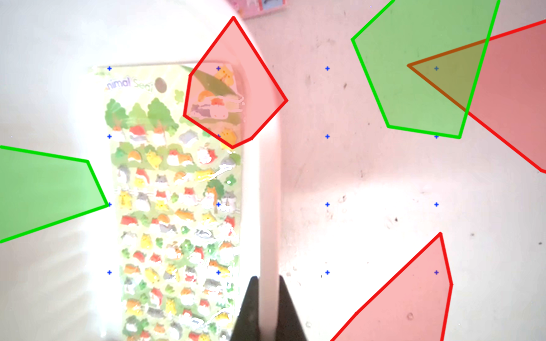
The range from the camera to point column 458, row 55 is 15 cm.
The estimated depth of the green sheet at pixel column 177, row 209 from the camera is 14 cm.
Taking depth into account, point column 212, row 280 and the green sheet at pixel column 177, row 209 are 5 cm apart.
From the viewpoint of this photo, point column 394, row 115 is 15 cm away.
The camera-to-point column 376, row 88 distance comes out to 15 cm.
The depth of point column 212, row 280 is 14 cm.
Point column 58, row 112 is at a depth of 13 cm.
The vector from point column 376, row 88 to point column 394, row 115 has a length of 2 cm.
